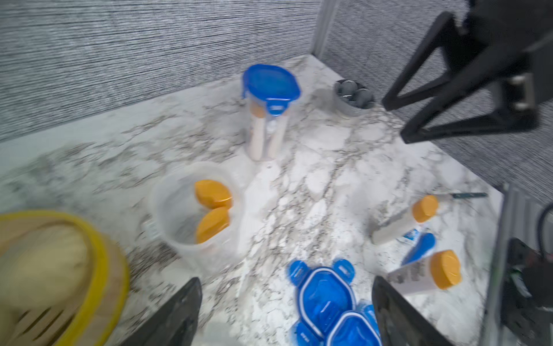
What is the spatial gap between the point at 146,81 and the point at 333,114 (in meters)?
0.444

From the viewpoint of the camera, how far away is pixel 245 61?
55.0 cm

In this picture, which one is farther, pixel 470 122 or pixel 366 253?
pixel 366 253

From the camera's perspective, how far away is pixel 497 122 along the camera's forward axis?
13.3 cm

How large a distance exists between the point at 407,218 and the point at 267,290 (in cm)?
21.6

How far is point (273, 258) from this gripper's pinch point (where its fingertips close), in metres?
0.204

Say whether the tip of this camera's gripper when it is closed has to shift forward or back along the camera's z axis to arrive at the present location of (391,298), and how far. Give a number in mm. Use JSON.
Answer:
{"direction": "back", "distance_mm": 22}

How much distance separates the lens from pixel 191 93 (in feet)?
1.431

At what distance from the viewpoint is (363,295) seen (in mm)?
289

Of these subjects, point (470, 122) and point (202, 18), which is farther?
point (202, 18)

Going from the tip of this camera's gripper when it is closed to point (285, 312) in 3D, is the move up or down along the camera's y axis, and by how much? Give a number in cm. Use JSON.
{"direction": "down", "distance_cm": 11.8}

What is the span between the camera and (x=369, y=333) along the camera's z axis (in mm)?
252

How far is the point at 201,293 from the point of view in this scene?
0.331 ft

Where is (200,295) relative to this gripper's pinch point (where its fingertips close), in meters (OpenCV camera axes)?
(-0.042, 0.006, 0.003)

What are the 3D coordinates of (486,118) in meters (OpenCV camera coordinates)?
(0.146, -0.039, 0.138)

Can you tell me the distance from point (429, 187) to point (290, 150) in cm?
33.6

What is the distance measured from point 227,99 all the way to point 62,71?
10.78 inches

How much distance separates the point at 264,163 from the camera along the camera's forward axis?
37.8cm

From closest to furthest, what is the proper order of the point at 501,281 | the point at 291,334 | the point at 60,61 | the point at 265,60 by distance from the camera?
the point at 291,334
the point at 60,61
the point at 501,281
the point at 265,60

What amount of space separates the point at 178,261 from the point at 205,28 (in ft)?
1.483

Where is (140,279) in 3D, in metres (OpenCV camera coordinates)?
(-0.177, 0.120, 0.239)

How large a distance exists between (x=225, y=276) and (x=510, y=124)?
0.310 m

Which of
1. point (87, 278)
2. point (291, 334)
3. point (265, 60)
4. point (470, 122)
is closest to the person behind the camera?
point (470, 122)

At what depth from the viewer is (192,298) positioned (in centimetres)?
8.9

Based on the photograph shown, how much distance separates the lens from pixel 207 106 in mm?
427

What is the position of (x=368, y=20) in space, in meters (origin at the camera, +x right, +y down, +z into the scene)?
(0.261, -0.445, 0.588)

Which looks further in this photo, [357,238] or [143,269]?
[357,238]
